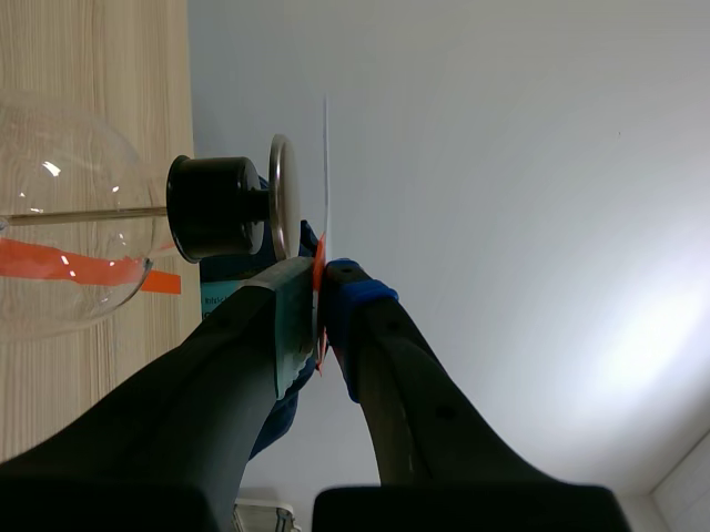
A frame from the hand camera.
### Could you check if the spot at 543,286 is closer to the camera than 60 cm? Reply YES or NO.
NO

### How far is the spot at 219,126 away from the spot at 290,441 (centimeters)? Digits only.
122.5

### Would you say the spot at 599,132 or the spot at 290,441 is farther from the camera?
spot at 290,441

### Quick one: depth of the spot at 371,466 (centimeters)? Digits only.
183.0

